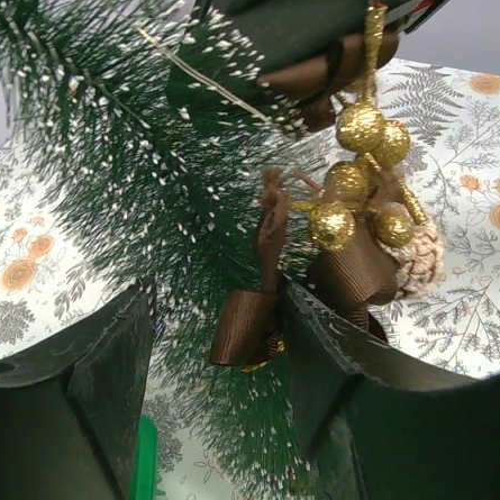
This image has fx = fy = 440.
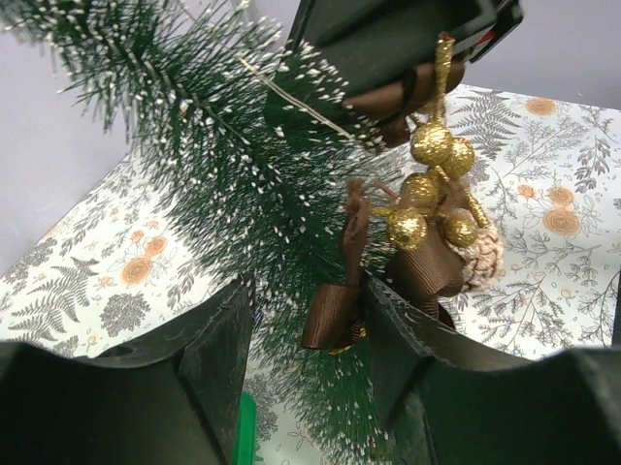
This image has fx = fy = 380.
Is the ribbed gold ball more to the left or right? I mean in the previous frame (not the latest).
right

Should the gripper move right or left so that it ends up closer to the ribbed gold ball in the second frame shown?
right

